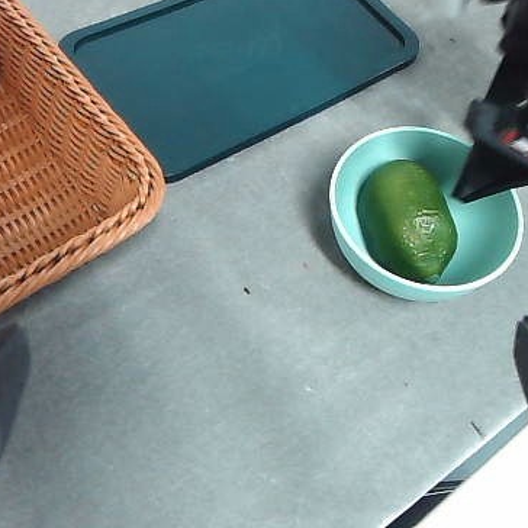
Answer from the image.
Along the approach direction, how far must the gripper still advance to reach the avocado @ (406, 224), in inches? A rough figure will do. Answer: The avocado @ (406, 224): 11 in.
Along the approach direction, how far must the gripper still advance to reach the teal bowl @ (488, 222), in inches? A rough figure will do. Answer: The teal bowl @ (488, 222): 11 in.
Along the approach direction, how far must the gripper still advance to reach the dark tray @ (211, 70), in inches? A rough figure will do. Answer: The dark tray @ (211, 70): 16 in.
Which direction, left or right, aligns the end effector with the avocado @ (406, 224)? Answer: The answer is right.
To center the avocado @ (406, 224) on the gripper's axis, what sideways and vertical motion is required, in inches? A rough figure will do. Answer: Shift 3 in to the right and 4 in down.
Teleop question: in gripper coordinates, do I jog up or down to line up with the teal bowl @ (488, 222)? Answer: The gripper should go down.
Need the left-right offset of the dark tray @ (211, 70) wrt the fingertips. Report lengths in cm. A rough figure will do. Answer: Roughly 5 cm to the left.
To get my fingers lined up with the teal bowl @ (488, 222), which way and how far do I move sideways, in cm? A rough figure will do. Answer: About 14 cm to the right, I think.
